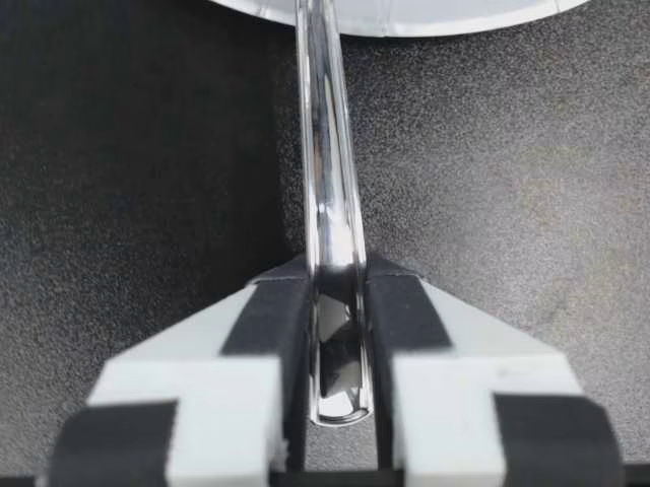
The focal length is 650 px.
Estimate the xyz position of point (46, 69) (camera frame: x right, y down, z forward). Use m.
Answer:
(-0.075, -0.043, 0.162)

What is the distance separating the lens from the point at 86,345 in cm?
16.9

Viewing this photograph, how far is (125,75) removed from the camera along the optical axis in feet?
0.54

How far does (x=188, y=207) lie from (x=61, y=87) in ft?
0.14

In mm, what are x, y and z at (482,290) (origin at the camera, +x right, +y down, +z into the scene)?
(38, 14, 180)

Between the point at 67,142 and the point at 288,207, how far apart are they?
58mm

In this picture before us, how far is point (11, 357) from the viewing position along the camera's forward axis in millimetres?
168

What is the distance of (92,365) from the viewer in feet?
0.56

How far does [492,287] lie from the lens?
18.0 centimetres

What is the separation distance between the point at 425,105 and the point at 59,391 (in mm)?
123

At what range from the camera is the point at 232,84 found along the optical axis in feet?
0.55

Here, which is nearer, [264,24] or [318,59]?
[318,59]

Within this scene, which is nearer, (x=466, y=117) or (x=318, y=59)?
(x=318, y=59)

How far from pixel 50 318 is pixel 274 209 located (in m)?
0.06

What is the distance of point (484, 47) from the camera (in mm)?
174

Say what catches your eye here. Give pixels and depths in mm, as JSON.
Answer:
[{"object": "handle", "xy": [325, 172], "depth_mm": 124}]

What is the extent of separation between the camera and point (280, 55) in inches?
6.59
